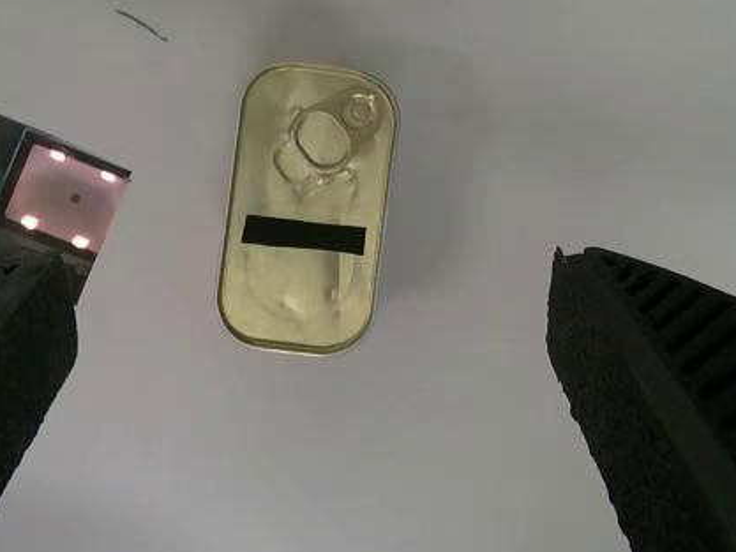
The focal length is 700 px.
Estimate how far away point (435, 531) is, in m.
0.30
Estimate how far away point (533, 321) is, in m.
0.30
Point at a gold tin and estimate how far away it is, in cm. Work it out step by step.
Location: (315, 147)
Edges: (289, 352), (325, 67)
Apparent span = sqrt((325 - 289)^2 + (352 - 67)^2) = 287 px
Actual span: about 10.1 cm
Distance from the camera = focal length * actual span / apparent span = 700 * 10.1 / 287 = 24.6 cm
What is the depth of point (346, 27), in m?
0.29
